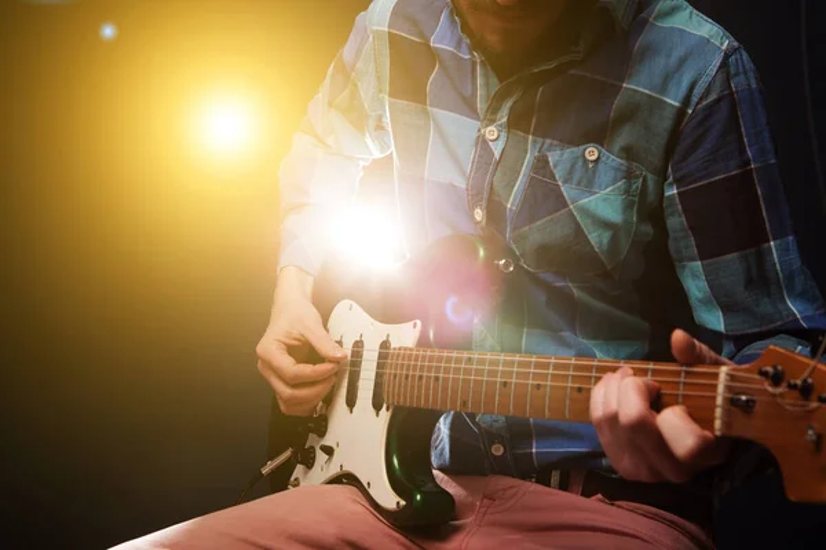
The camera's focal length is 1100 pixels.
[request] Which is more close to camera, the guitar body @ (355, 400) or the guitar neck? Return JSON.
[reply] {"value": "guitar neck"}
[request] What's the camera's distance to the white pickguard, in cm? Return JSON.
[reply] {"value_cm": 148}
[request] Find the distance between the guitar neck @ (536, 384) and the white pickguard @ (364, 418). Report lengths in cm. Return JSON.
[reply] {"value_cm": 32}
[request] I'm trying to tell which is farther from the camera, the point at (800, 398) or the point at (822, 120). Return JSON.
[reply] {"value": "point at (822, 120)"}
